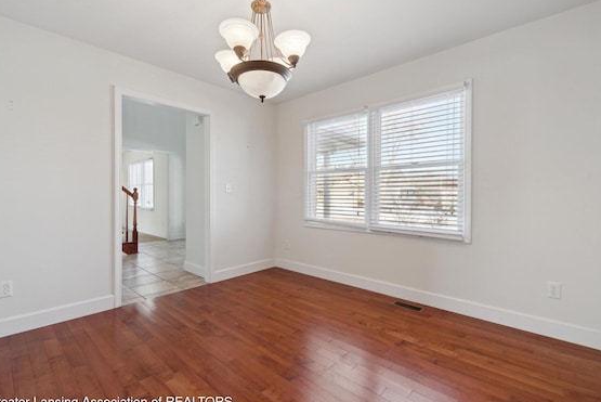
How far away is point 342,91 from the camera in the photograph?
3751 millimetres

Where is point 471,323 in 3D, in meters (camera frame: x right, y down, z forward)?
(1.56, 1.11, 2.64)

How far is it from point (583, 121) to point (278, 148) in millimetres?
3519

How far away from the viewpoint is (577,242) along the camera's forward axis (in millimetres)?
2275

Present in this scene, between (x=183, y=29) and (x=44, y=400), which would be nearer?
(x=44, y=400)

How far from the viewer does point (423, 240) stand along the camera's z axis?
3.05 m

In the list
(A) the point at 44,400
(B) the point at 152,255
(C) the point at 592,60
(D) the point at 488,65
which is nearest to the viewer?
(A) the point at 44,400

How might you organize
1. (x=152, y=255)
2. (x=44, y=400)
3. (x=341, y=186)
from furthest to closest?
(x=152, y=255) > (x=341, y=186) > (x=44, y=400)

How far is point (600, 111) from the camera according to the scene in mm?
2150

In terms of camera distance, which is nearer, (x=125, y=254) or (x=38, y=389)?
(x=38, y=389)

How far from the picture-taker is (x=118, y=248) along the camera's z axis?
2.99 m

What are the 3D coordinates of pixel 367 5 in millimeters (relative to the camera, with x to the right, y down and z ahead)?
(523, -1525, 2162)

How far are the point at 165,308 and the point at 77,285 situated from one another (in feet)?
2.72

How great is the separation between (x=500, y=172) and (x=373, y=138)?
1367 millimetres

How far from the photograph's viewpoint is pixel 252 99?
4.27 meters

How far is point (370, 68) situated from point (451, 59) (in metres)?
0.84

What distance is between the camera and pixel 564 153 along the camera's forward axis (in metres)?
2.30

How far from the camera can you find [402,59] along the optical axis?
3.04 metres

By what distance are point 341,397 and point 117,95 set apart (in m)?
3.33

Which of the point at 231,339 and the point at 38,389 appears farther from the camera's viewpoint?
the point at 231,339

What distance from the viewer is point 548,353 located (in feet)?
7.05

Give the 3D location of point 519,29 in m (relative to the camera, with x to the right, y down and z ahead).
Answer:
(1.92, -1.51, 2.45)

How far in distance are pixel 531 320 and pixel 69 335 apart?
3893mm
